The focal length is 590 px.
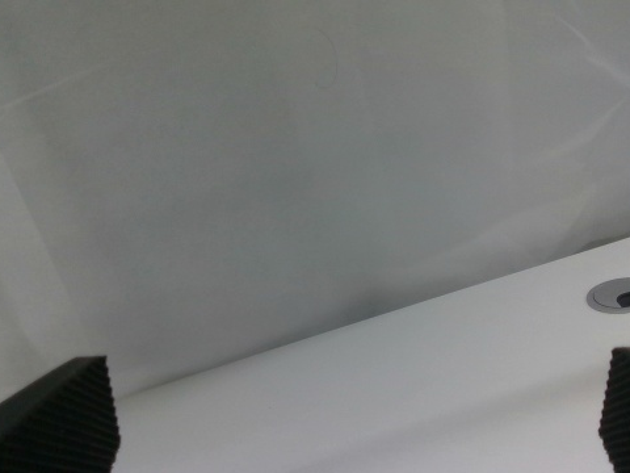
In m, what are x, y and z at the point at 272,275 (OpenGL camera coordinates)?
(-0.044, -0.040, -0.618)

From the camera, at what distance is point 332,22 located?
1.790ft

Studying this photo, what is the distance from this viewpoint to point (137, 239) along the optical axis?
593 millimetres

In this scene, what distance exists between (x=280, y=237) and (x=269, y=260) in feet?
0.091

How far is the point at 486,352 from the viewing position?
1.641 ft

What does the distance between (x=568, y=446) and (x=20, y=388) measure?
543mm

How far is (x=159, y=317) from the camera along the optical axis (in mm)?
622

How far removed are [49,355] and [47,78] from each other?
281 millimetres

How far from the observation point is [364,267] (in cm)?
62.7

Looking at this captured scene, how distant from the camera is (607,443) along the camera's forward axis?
0.391 ft

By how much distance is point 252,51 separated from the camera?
547 millimetres

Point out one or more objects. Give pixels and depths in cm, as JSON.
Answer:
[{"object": "pale backdrop", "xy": [248, 157], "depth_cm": 57.6}, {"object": "round grey grommet", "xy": [624, 294], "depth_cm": 51.7}]

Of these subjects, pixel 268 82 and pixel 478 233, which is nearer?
pixel 268 82

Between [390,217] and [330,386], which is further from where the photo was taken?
[390,217]

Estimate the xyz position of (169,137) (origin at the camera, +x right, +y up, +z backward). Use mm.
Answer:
(-135, 93, -563)

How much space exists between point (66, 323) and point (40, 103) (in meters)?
0.221

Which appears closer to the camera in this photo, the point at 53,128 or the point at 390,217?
the point at 53,128

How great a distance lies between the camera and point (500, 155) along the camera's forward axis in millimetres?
606
